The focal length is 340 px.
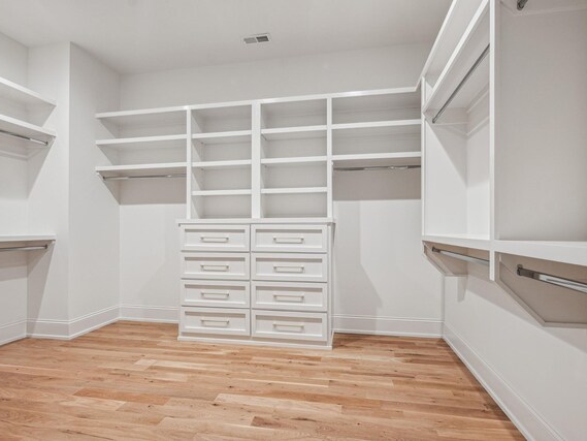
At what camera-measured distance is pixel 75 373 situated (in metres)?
2.20

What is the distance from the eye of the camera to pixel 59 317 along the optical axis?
2.89m

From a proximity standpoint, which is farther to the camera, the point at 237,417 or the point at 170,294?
the point at 170,294

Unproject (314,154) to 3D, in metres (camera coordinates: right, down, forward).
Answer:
(0.19, -0.62, 3.15)

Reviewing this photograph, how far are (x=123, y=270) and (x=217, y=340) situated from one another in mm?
1401

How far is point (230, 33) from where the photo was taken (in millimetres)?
2799

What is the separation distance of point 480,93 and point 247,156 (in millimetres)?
2013

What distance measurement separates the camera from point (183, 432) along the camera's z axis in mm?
1571

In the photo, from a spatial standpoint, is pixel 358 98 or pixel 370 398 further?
pixel 358 98

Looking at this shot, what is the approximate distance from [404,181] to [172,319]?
2.62 meters

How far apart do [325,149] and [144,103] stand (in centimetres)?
196

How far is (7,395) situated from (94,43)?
277cm

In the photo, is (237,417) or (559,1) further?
(237,417)

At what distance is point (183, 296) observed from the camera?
287cm

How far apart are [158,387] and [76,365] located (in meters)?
0.78

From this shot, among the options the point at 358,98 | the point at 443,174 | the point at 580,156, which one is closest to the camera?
the point at 580,156

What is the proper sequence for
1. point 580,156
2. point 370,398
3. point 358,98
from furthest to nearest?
point 358,98 → point 370,398 → point 580,156

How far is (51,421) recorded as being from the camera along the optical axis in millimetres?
1654

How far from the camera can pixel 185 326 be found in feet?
9.38

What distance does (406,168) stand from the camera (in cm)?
290

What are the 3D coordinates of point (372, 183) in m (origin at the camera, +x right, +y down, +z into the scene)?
(0.72, -0.34, 3.05)

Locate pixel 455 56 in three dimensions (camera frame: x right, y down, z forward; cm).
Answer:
(74, -75, 156)

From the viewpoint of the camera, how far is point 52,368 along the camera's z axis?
7.49 feet
